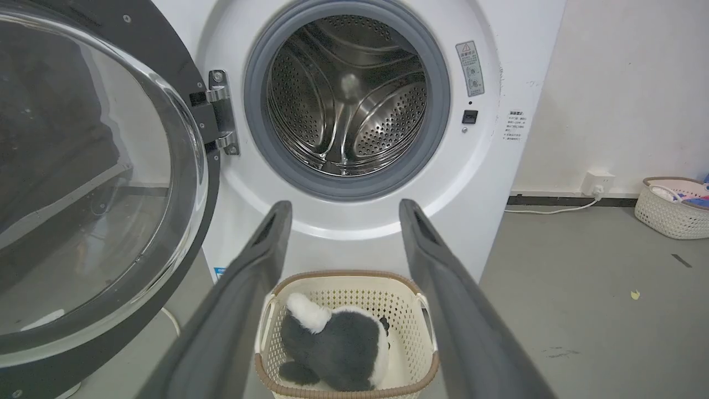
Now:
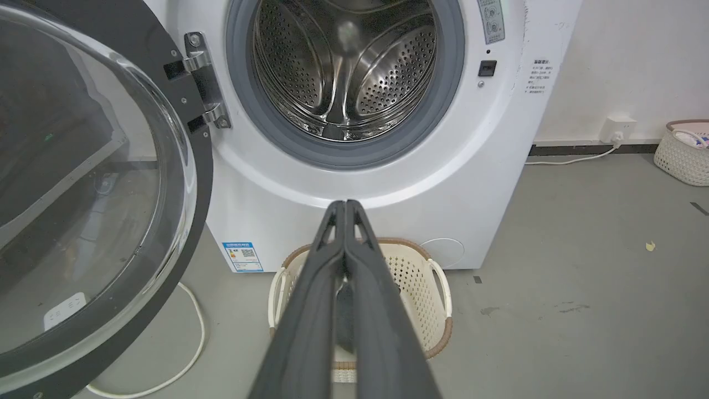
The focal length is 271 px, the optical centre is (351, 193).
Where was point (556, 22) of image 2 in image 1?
[527, 82]
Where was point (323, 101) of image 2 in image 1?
[323, 141]
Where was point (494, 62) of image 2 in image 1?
[475, 112]
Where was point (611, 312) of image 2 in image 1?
[600, 359]
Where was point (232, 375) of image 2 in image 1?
out of view
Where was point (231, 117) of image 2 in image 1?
[240, 145]
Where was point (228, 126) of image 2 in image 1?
[236, 153]
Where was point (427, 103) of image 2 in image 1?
[417, 144]
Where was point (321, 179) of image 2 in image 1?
[317, 208]
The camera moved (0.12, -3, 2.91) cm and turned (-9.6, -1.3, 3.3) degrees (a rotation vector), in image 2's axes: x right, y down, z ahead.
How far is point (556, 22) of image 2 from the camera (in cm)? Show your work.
Match in image 1: (527, 82)
Lens distortion: too large to triangulate
Depth ≈ 32.7 cm
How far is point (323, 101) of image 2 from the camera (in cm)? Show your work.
Match in image 1: (323, 141)
Lens distortion: small
With the camera's turn undone = (323, 141) rotated by (9.6, 1.3, -3.3) degrees = (324, 94)
Shift in y = 94 − 101 = -7 px, too small to triangulate
Depth ≈ 49.9 cm
